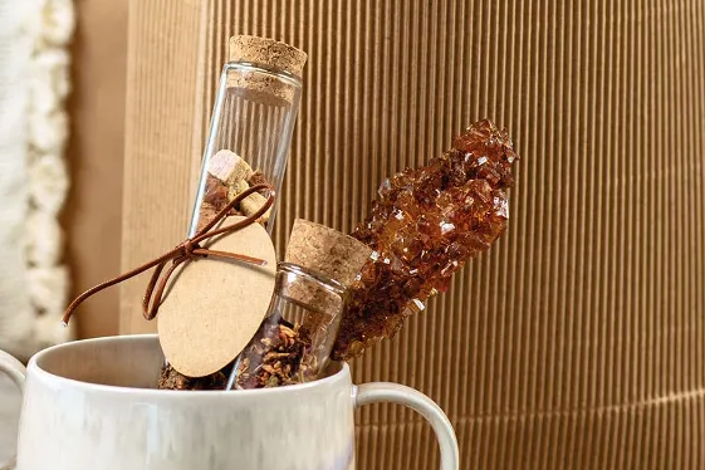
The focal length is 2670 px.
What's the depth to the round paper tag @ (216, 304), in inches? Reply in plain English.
The round paper tag @ (216, 304) is at a depth of 27.7 inches.
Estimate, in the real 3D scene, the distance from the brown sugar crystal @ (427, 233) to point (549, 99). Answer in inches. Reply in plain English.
Taking depth into account, the brown sugar crystal @ (427, 233) and point (549, 99) are 3.3 inches apart.
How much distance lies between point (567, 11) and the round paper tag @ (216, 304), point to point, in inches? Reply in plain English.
Measured in 3D, the distance from point (567, 11) to the round paper tag @ (216, 304) is 6.2 inches.
